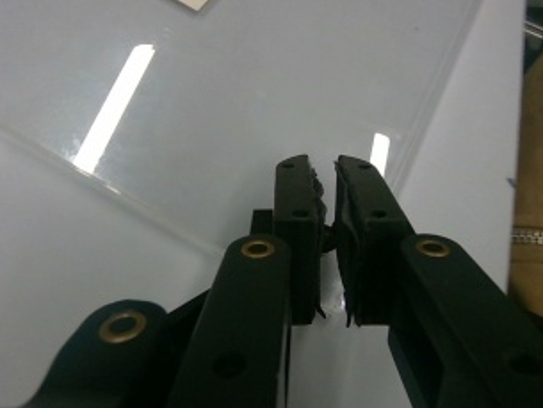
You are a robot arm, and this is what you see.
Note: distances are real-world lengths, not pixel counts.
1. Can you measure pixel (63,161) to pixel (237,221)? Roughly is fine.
about 52 mm
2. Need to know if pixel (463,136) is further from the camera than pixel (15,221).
yep
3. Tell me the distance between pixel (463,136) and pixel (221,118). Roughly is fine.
about 88 mm
